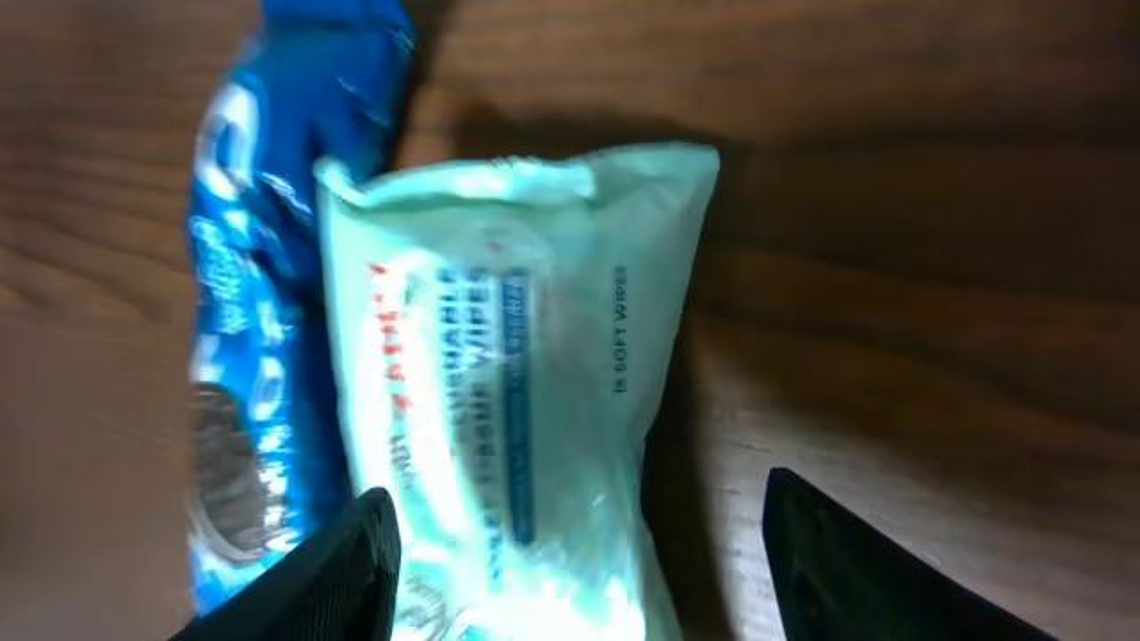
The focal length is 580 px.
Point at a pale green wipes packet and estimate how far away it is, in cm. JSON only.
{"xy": [508, 264], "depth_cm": 9.7}
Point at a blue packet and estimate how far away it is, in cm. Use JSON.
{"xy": [307, 104], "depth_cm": 13.4}
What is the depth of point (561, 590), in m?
0.103
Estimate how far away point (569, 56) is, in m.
0.133
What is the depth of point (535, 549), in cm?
10.2
